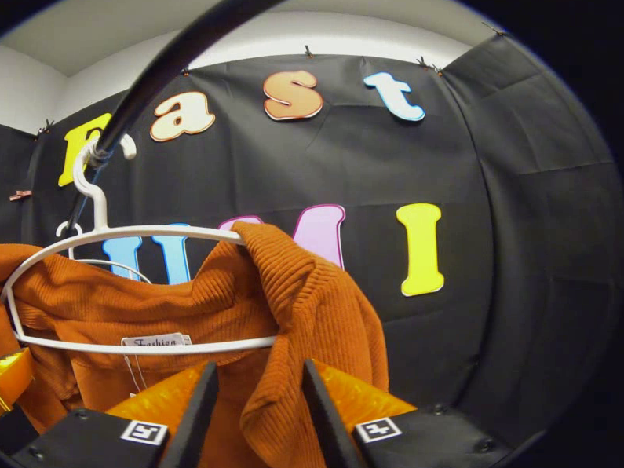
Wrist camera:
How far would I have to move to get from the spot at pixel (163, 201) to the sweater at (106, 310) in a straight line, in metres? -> Estimated: 0.604 m.
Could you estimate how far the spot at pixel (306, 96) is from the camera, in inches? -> Close to 29.8 in.
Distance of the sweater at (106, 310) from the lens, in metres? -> I'd estimate 0.130 m.
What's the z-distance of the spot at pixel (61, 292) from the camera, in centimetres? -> About 11.8 cm from the camera.
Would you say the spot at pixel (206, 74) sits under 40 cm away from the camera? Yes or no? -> No.
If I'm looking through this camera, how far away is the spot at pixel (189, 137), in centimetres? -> The camera is 67.8 cm from the spot at pixel (189, 137).
